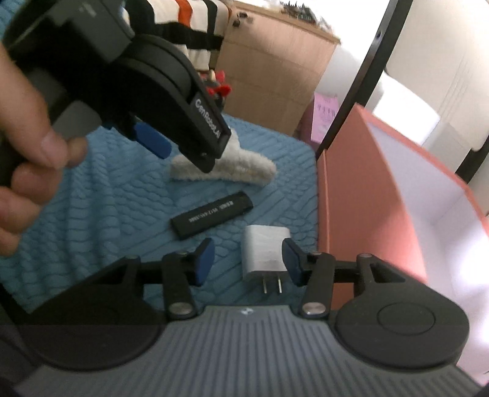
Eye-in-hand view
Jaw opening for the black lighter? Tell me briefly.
In reality, the black lighter is 2.5 cm wide.
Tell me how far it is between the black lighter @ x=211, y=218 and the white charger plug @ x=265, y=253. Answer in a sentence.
The real-world distance between the black lighter and the white charger plug is approximately 6.3 cm.
